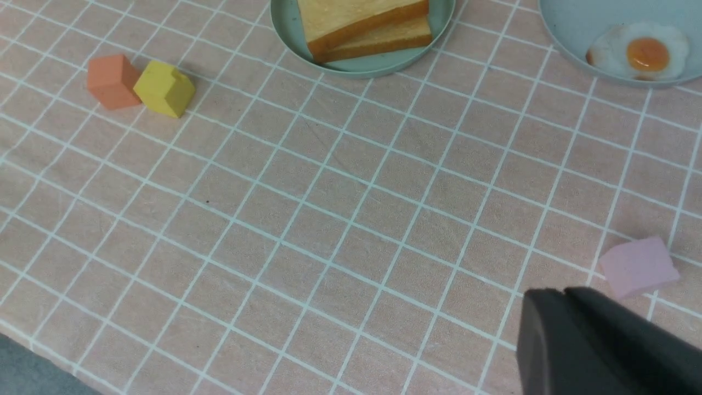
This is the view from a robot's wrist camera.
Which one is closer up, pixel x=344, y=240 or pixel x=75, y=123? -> Pixel x=344, y=240.
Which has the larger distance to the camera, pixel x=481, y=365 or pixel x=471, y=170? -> Pixel x=471, y=170.
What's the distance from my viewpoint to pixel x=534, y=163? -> 43.7 centimetres.
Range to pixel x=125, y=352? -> 40.3 centimetres.
